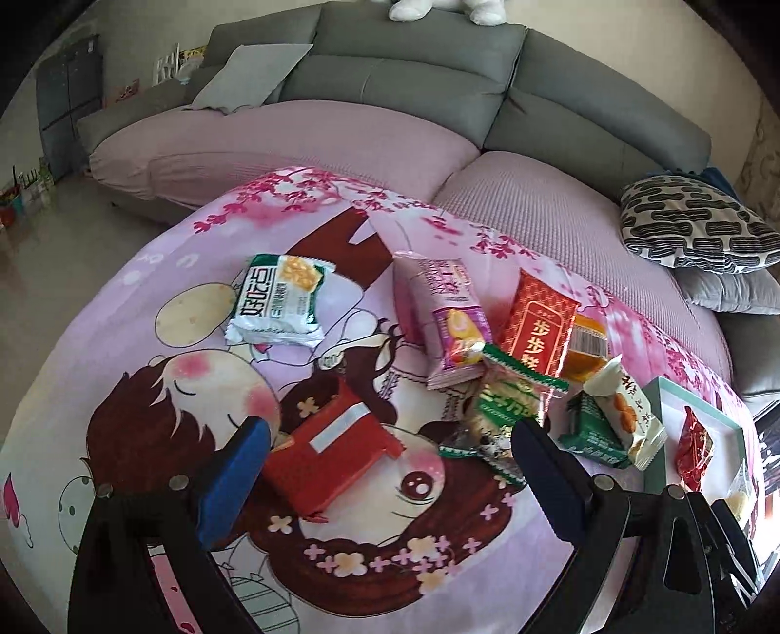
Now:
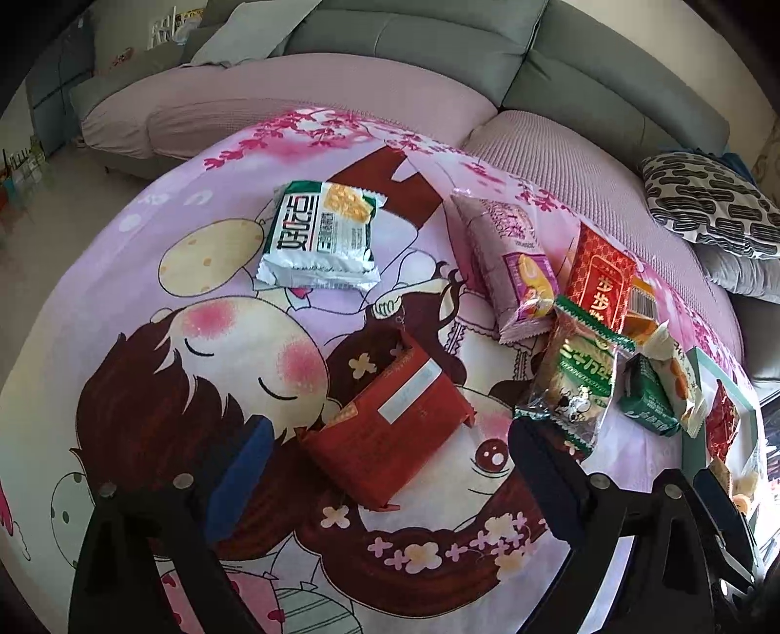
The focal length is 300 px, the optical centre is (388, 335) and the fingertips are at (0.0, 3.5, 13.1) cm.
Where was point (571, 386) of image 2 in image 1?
[491, 426]
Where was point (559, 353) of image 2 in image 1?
[480, 397]
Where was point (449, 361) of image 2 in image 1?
[381, 404]
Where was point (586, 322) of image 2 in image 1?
[513, 367]
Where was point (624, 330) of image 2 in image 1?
[567, 370]
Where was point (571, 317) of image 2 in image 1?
[497, 364]
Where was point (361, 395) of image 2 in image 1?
[298, 430]
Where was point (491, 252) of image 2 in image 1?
[424, 308]
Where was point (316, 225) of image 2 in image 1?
[271, 294]
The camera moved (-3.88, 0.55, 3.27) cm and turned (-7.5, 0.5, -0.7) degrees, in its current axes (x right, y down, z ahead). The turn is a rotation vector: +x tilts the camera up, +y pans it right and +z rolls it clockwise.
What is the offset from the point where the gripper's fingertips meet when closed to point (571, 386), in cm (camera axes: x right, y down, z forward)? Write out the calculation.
Match in image 1: (491, 426)
Lens distortion: too large to triangulate
Depth by eye ≈ 13.8 cm
Right of the camera ≈ 9.8 cm
Down from the camera ≈ 2.7 cm
Offset = (right, down, depth) − fingertips = (9.8, 2.7, 13.8) − (0.0, 3.5, 13.1) = (9.8, -0.8, 0.7) cm
Is that point where the fingertips would close? no
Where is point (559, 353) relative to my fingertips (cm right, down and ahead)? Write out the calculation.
Match in image 1: (480, 397)
Lens distortion: too large to triangulate
Depth by eye ≈ 14.2 cm
Right of the camera ≈ 9.2 cm
Down from the camera ≈ 0.9 cm
Offset = (right, down, depth) − fingertips = (9.2, 0.9, 14.2) − (0.0, 3.5, 13.1) = (9.2, -2.6, 1.1) cm
Is that point where the fingertips would close? no
